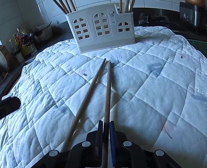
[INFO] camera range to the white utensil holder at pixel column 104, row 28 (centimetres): 28.0
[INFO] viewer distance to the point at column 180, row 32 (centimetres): 46.9
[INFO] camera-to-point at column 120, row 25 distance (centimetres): 27.7
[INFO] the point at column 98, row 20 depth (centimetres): 26.5
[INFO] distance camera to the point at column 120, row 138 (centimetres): 8.7
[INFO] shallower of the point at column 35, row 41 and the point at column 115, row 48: point at column 115, row 48
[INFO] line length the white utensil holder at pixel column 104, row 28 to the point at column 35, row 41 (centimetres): 84.8
